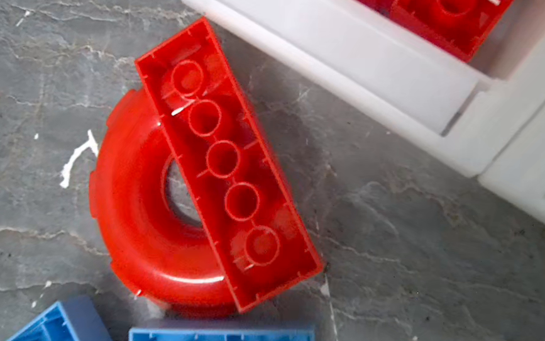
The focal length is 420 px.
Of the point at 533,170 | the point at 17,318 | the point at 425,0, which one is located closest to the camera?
the point at 533,170

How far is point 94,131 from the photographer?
0.600ft

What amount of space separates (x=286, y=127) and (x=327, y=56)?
0.04 meters

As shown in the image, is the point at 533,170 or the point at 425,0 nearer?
the point at 533,170

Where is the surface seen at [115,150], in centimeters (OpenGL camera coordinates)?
(-6.2, 0.7, -16.5)

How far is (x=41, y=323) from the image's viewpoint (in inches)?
6.10

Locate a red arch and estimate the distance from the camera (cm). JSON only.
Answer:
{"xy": [130, 206], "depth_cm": 16.3}

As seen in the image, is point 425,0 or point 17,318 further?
point 17,318

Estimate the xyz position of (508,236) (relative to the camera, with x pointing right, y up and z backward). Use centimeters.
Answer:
(8.7, -2.3, -15.6)

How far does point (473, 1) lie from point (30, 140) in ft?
0.60

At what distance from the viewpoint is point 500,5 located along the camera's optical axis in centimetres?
13.9

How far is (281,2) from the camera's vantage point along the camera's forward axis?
0.448 ft

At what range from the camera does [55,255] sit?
17.8cm

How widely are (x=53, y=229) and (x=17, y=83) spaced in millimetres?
65

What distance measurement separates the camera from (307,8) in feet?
0.44

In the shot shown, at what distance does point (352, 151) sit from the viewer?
167mm

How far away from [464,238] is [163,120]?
0.12 meters

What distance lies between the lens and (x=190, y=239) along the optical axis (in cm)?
16.1
